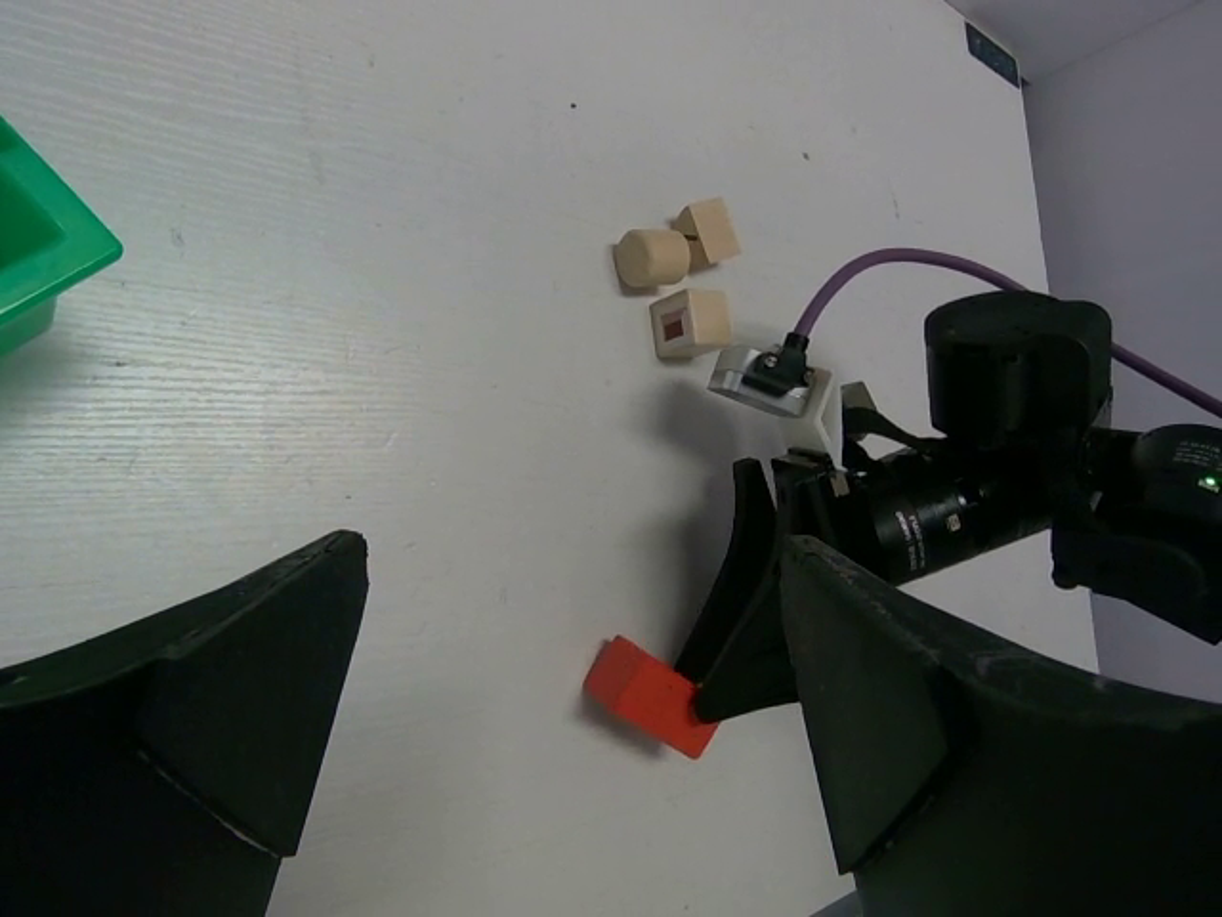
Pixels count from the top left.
Would the test x > width / 2 evaluate to true for the green plastic bin at pixel (52, 239)? -> no
If this photo were printed on thin paper and viewed from the back against a light, which side would the green plastic bin at pixel (52, 239) be on, left or right? -> right
